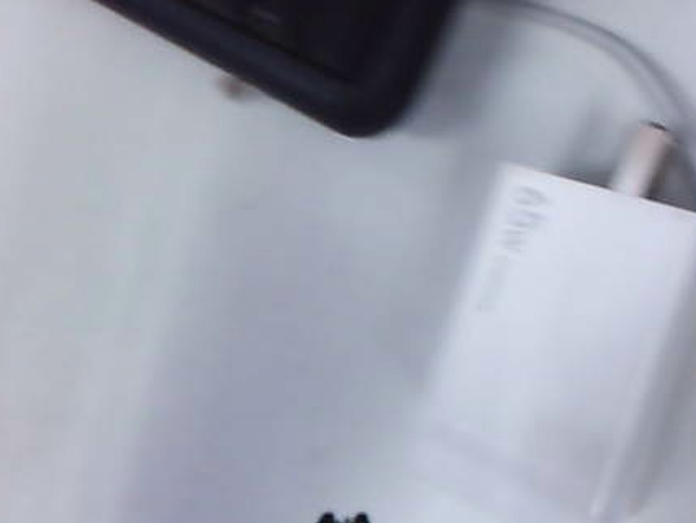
what depth is pixel x=652, y=215 at
In centimetres, please. Tell me briefly. Pixel x=652, y=215 appears at a camera distance of 13.1 centimeters.
what depth is pixel x=333, y=277 at
In centimetres, please. Tell me briefly. Pixel x=333, y=277 appears at a camera distance of 20.3 centimeters.
what depth is pixel x=405, y=204 at
In centimetres, please. Tell me briefly. Pixel x=405, y=204 appears at a camera distance of 19.2 centimeters.
what depth is pixel x=153, y=125 at
In centimetres, please. Tell me briefly. Pixel x=153, y=125 appears at a camera distance of 24.5 centimeters.
what depth is pixel x=207, y=122 at
In centimetres, please. Tell me briefly. Pixel x=207, y=122 appears at a camera distance of 23.3 centimeters.
